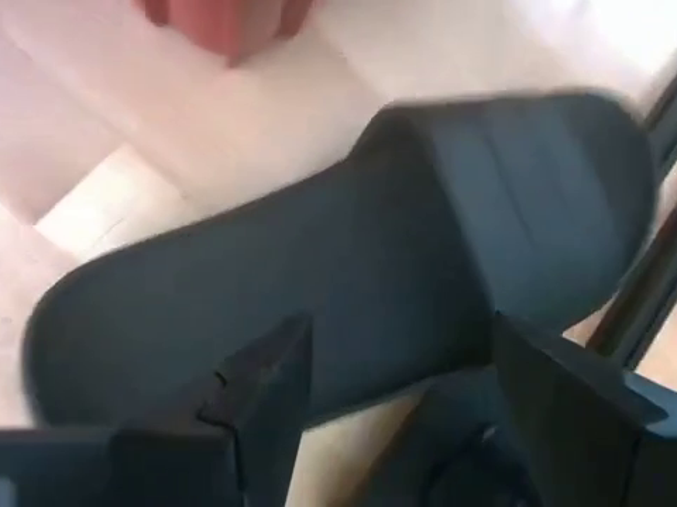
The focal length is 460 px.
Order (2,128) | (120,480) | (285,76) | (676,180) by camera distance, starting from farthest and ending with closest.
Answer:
(676,180) > (285,76) > (2,128) > (120,480)

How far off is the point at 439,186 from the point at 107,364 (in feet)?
0.417

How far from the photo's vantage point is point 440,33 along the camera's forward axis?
23.3 cm

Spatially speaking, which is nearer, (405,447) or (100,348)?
(100,348)

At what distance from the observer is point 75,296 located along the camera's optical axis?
0.159 m

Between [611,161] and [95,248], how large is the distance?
21.7 centimetres

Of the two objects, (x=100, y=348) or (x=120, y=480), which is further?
(x=100, y=348)

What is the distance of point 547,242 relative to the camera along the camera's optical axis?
164 mm

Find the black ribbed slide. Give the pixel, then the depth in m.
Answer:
(342, 282), 0.174 m

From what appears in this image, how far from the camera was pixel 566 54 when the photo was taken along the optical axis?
0.256 m

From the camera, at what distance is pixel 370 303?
0.173 metres

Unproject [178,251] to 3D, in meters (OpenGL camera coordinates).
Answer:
(-0.057, 0.001, -0.170)

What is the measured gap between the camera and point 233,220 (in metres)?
0.178

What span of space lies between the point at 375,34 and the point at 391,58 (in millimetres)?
13

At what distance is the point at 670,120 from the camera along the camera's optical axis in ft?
0.874

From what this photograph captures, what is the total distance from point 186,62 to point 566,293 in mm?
182

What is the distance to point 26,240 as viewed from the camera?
186mm

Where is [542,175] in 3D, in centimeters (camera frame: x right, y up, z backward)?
(7.7, 2.9, -16.8)
